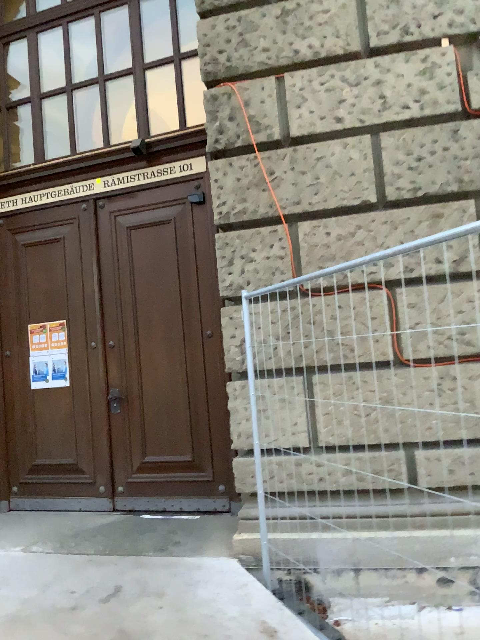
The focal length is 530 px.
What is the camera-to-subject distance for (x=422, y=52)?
3.41 m

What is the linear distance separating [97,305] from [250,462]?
2116 millimetres

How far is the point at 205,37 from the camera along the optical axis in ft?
12.2

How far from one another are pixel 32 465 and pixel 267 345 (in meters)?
2.99

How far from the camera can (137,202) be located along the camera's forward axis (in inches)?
185

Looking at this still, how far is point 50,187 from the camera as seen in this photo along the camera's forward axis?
195 inches

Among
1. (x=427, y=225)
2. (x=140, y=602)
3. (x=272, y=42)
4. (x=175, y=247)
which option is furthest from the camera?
(x=175, y=247)

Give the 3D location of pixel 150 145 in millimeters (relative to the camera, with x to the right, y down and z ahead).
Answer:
(-769, -1454, 4598)

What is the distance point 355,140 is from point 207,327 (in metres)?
1.89

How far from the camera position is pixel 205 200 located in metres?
4.43

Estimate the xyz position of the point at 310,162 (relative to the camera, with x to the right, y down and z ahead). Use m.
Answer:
(0.47, -0.99, 3.49)

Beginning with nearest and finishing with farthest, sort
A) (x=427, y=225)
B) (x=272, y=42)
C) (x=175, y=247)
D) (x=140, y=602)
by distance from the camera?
(x=140, y=602) < (x=427, y=225) < (x=272, y=42) < (x=175, y=247)

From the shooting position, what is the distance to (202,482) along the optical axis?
4418mm

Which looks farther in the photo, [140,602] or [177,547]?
[177,547]

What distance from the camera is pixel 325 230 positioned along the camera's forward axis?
343 cm

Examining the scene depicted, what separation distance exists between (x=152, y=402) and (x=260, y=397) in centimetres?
146

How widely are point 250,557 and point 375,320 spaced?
66.3 inches

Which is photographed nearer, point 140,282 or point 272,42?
point 272,42

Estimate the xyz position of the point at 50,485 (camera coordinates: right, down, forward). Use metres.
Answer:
(-1.73, 1.57, 4.86)

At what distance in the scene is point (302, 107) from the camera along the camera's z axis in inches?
139

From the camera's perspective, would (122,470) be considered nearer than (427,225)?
No

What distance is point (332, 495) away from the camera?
3.30 meters

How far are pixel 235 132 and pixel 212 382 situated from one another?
199 centimetres
